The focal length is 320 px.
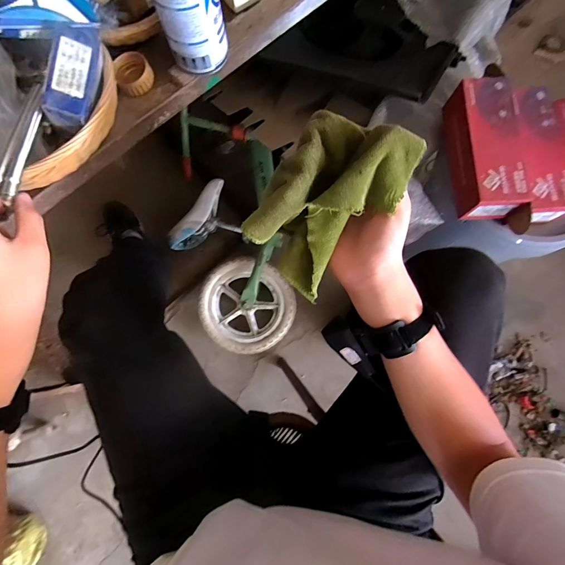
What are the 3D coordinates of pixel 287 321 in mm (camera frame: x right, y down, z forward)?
(14, 103, 859)

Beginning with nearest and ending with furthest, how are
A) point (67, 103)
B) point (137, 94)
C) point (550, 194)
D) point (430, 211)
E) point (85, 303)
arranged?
point (67, 103), point (137, 94), point (85, 303), point (550, 194), point (430, 211)

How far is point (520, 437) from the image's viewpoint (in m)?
0.826

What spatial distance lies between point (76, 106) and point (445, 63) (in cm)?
63.7

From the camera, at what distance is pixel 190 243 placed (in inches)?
33.56

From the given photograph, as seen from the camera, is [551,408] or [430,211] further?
[551,408]

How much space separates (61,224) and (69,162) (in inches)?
24.94

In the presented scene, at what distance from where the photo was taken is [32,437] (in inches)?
32.38

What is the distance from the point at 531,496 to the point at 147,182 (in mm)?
1009

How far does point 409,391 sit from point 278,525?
18.1 cm

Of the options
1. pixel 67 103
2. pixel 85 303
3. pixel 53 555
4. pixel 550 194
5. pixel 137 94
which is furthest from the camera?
pixel 53 555

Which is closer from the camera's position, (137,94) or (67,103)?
(67,103)

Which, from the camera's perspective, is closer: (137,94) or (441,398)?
(441,398)

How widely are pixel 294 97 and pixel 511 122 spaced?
0.434m

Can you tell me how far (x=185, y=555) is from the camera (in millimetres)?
263

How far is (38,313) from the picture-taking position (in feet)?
0.862

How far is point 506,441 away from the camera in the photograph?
33.4 centimetres

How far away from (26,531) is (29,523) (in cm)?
1.7

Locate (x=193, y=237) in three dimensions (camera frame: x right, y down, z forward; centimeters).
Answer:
(-23.5, -11.8, 85.2)

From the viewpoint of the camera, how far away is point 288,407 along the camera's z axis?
86.7 centimetres

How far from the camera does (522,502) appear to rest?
261 mm

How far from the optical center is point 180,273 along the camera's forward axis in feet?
2.796

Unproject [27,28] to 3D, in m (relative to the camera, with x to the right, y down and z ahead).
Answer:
(-0.237, -0.236, 0.301)
